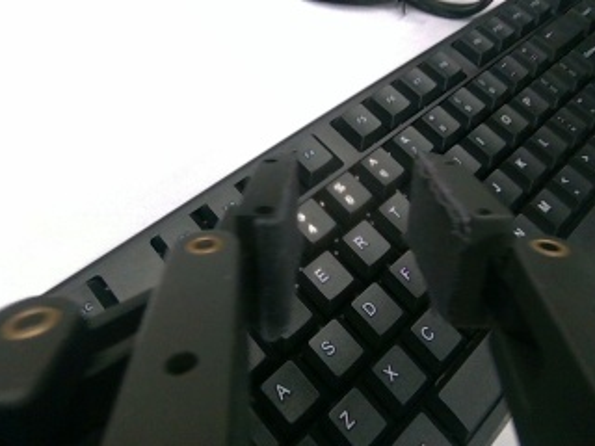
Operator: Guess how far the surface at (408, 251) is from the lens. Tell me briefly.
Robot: Approximately 5.6 inches.
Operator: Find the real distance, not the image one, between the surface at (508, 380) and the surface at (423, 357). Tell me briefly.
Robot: approx 2.4 inches
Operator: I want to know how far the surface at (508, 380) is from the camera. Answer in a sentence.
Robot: I'd estimate 2.7 inches.
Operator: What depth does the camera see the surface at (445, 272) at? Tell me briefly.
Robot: Approximately 3.3 inches.
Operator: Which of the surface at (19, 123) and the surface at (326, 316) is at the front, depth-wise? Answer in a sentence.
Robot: The closer one is the surface at (326, 316).
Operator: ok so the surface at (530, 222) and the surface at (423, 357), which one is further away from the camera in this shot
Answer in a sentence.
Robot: The surface at (530, 222) is the farther one.
